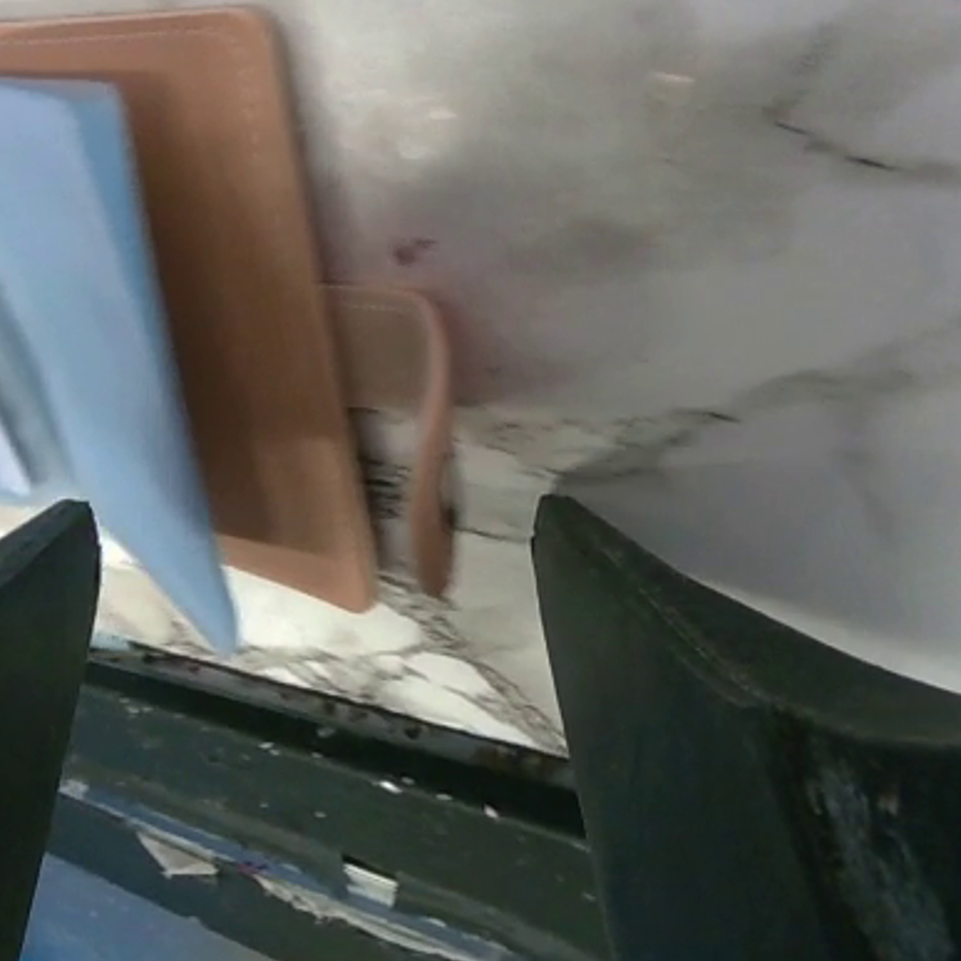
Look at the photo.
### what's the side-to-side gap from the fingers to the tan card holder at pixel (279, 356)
6 mm to the left

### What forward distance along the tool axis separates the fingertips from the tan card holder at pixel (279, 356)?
24 mm

